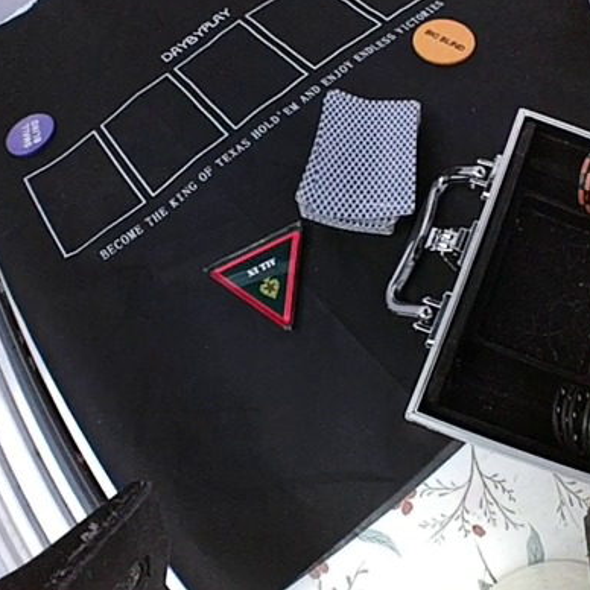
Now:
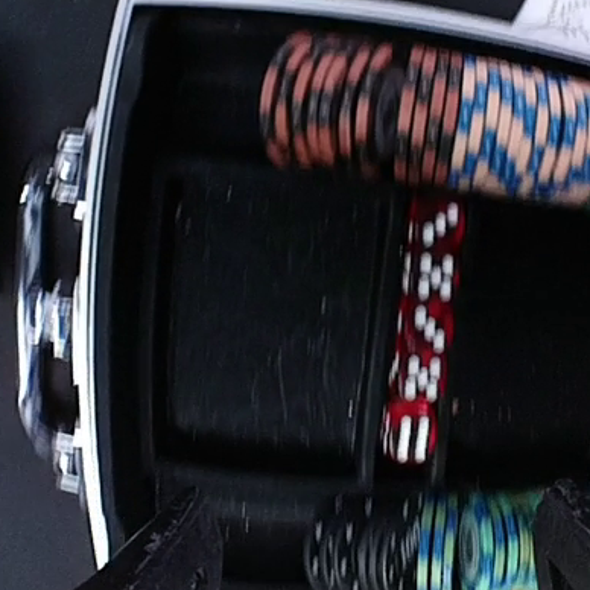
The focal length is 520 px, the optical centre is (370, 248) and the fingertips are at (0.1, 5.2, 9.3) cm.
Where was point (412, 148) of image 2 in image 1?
out of view
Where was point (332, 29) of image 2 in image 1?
out of view
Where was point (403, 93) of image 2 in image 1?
out of view
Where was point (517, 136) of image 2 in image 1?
out of view
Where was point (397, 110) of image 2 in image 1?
out of view
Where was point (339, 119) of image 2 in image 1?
out of view
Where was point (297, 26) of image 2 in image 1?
out of view
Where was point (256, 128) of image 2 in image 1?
[573, 183]
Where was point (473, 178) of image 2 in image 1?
out of view
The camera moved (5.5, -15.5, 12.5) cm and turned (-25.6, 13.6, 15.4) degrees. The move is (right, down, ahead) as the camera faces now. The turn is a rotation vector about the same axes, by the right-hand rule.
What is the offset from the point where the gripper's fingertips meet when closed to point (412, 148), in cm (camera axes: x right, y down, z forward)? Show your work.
Match in image 1: out of view, so can't triangulate
Depth by eye ≈ 13.6 cm
Right of the camera = (x − centre x) × depth / focal length = (412 − 370) × 13.6 / 520 = 1.1 cm
Down from the camera = (y − centre y) × depth / focal length = (148 − 248) × 13.6 / 520 = -2.6 cm
Offset = (right, down, depth) − fingertips = (1.1, -2.6, 13.6) − (0.1, 5.2, 9.3) = (1.0, -7.8, 4.3) cm
Would the fingertips close on that exact spot? no
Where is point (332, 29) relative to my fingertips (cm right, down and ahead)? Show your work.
Match in image 1: out of view, so can't triangulate
Depth by eye ≈ 14.1 cm
Right of the camera ≈ -1.1 cm
Down from the camera ≈ -6.3 cm
Offset = (right, down, depth) − fingertips = (-1.1, -6.3, 14.1) − (0.1, 5.2, 9.3) = (-1.2, -11.5, 4.8) cm
Would the fingertips close on that exact spot? no
